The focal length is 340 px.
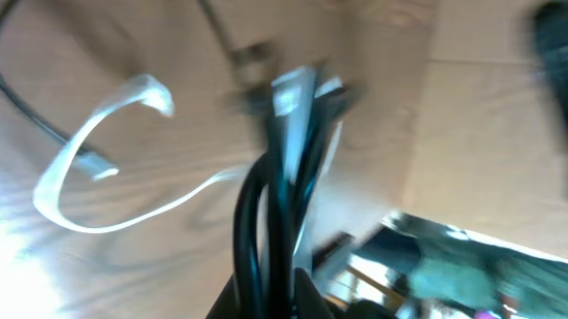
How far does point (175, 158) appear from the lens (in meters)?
0.304

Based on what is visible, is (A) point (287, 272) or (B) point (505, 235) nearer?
(A) point (287, 272)

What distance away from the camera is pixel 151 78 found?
10.58 inches

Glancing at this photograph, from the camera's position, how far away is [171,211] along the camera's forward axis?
0.313m

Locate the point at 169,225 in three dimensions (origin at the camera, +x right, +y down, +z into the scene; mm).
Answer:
(-109, 63, 314)

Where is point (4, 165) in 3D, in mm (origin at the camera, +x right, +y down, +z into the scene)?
(-175, 4, 201)

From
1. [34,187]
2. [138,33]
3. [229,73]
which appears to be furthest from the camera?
[229,73]

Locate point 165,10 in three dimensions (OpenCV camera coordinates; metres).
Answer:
(-0.094, -0.118, 0.266)

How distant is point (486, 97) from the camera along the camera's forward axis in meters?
0.778

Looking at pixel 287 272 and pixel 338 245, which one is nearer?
pixel 287 272

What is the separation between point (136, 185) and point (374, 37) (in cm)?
46.1

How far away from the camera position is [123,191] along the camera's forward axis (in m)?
0.269

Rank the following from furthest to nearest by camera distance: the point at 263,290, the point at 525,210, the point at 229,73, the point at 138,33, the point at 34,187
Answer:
the point at 525,210
the point at 229,73
the point at 138,33
the point at 34,187
the point at 263,290

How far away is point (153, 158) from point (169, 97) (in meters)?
0.054

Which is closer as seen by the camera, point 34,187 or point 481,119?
point 34,187

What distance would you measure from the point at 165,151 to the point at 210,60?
94 millimetres

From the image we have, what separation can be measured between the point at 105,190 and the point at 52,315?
102 millimetres

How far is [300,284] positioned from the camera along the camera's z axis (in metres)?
0.080

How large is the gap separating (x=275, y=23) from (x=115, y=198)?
0.803 feet

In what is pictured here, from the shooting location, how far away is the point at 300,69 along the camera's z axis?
0.426m

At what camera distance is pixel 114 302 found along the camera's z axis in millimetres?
284

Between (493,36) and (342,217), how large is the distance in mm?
521

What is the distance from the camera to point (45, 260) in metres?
0.232
